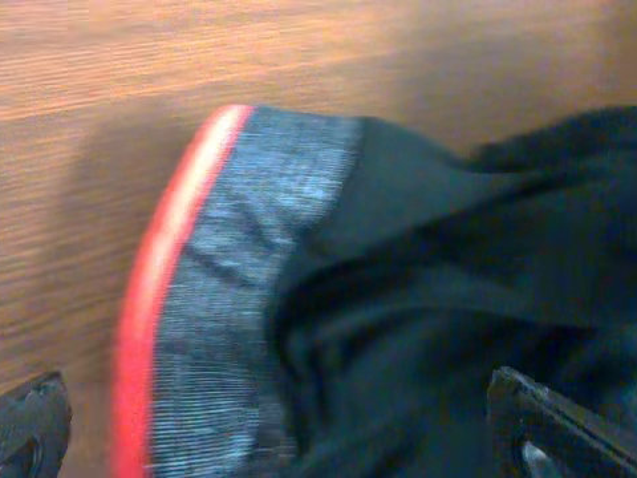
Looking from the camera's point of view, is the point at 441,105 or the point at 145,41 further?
the point at 441,105

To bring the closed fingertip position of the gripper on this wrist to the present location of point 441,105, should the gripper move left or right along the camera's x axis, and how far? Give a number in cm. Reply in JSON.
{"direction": "right", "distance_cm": 7.5}

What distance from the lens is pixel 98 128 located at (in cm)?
17.4

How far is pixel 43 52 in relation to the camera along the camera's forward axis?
0.588ft

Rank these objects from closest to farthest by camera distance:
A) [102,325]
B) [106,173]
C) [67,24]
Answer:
[102,325], [106,173], [67,24]

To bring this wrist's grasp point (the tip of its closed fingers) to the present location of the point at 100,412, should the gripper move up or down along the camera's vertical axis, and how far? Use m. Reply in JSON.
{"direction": "down", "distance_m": 0.024}

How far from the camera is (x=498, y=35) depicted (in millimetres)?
279

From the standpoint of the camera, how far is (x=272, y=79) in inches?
8.34

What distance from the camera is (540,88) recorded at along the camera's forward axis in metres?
0.271

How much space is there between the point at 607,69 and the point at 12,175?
0.350 metres

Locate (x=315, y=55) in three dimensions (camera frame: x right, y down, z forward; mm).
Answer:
(-2, -96, 226)

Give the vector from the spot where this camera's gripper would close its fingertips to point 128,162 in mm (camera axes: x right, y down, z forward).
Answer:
(-70, -66, 78)

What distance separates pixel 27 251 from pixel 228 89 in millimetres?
112

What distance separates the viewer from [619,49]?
0.312 meters

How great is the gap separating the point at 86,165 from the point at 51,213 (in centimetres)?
2.4

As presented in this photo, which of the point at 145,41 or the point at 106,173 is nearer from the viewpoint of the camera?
the point at 106,173

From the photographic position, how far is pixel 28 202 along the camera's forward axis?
15.4 centimetres

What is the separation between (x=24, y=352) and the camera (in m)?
0.136

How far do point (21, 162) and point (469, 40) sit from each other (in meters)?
0.251

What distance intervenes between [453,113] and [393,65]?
42 mm

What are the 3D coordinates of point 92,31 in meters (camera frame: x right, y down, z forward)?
(-0.105, -0.097, 0.191)

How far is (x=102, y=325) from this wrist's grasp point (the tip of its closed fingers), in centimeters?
8.5

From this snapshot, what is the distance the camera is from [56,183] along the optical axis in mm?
160

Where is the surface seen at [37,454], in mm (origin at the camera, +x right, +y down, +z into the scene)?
(-55, 42, 79)

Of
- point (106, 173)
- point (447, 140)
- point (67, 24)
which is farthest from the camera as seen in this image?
point (447, 140)

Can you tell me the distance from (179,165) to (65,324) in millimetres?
77
